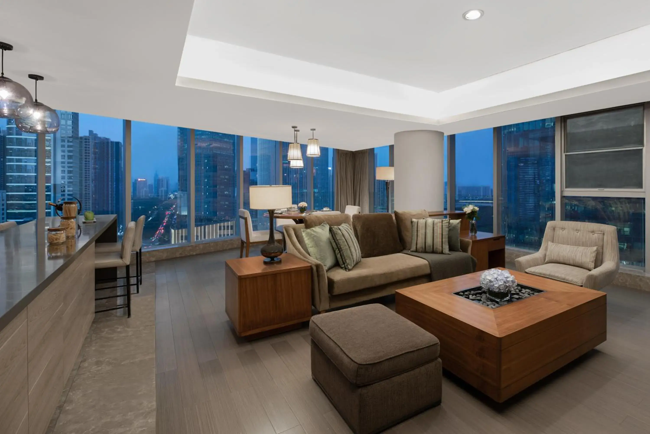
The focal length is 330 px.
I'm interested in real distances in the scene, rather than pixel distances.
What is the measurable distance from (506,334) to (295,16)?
2.82 m

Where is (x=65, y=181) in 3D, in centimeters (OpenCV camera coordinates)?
(-394, -54, 500)

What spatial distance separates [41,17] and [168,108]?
7.05 ft

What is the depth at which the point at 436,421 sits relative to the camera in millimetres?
1803

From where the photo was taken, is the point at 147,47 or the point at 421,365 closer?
the point at 421,365

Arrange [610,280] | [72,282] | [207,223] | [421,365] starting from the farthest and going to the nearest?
[207,223], [610,280], [72,282], [421,365]

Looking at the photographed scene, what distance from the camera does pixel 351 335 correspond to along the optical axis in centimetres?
188

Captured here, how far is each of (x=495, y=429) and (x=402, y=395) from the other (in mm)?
512

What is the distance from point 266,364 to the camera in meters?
2.42

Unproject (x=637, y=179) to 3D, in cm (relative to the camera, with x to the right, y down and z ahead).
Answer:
(404, -48, 426)

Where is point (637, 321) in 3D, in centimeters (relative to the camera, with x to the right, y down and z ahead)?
(293, 98, 309)

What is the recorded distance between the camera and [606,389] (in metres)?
2.05

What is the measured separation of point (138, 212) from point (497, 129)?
6526 millimetres

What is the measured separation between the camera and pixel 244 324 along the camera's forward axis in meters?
2.70

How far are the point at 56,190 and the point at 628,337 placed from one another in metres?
7.03

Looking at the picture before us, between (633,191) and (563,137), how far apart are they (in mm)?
1162

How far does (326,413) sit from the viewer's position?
1.88m

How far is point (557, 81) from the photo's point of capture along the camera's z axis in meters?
3.87

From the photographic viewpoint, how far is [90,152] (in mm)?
5293

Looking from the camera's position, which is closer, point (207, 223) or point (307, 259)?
point (307, 259)

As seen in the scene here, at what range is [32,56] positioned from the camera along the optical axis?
2586 millimetres

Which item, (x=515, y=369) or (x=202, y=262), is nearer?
(x=515, y=369)

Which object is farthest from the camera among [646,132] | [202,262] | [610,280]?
[202,262]
